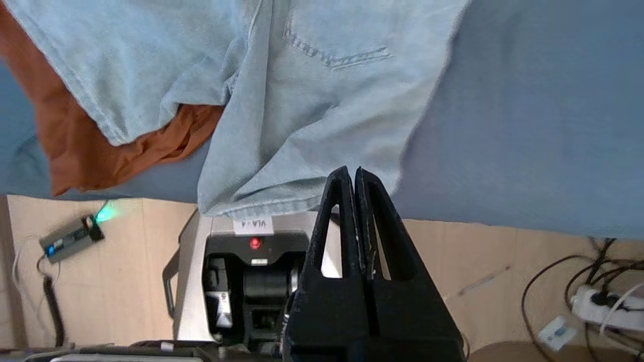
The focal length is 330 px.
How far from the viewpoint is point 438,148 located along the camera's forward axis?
0.376 meters

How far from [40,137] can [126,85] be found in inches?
5.30

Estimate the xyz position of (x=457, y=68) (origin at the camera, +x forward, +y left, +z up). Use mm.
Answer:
(357, -151, 126)

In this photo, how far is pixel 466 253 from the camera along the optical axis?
0.944 m

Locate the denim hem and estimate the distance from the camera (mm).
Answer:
[276, 206], 396 mm

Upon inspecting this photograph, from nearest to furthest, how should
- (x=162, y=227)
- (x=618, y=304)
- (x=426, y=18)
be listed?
(x=426, y=18) < (x=618, y=304) < (x=162, y=227)

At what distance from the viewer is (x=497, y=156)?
36.8 centimetres

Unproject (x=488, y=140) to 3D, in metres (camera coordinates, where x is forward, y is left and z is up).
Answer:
(0.366, -0.190, 0.048)

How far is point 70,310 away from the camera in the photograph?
1.359 metres

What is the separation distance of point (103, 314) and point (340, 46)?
4.980 ft

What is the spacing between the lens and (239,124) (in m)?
0.378

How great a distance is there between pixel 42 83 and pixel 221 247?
509 millimetres

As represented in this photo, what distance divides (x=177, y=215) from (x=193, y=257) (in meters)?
0.385

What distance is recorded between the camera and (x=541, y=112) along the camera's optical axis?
35.1 centimetres

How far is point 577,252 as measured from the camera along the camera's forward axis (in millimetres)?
879

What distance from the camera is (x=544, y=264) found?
35.49 inches

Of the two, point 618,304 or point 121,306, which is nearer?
point 618,304

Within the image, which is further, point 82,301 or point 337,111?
point 82,301
